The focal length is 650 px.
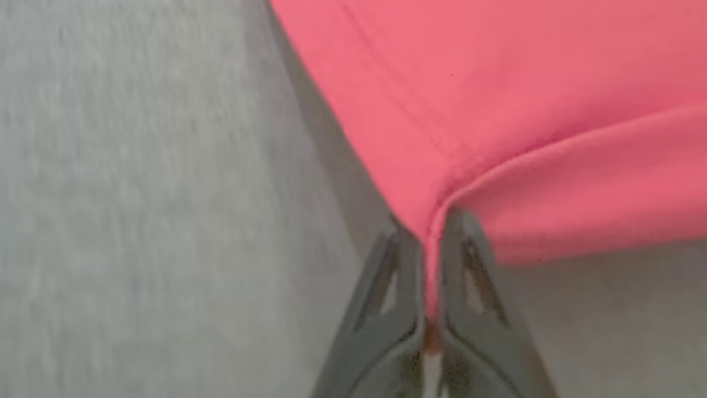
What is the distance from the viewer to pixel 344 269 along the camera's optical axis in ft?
0.480

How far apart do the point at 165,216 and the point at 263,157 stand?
2.7 centimetres

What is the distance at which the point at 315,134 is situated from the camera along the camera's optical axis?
0.165m

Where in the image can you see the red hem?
(429, 252)

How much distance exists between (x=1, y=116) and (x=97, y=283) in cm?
4.8

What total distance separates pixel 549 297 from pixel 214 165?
0.085m

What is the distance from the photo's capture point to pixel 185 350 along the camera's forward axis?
132 mm

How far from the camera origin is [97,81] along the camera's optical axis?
16.3cm

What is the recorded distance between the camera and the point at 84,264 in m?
0.138

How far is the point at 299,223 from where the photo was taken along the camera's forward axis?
0.151 meters

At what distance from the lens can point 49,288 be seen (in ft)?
0.441

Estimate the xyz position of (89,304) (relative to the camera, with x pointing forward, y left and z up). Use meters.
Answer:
(0.134, 0.051, -0.021)

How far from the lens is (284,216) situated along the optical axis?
0.495 ft

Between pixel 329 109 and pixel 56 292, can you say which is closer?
pixel 56 292

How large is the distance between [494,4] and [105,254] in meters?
0.122

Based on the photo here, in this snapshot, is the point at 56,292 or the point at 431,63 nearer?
the point at 56,292

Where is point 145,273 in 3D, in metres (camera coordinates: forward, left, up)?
(0.139, 0.042, -0.015)
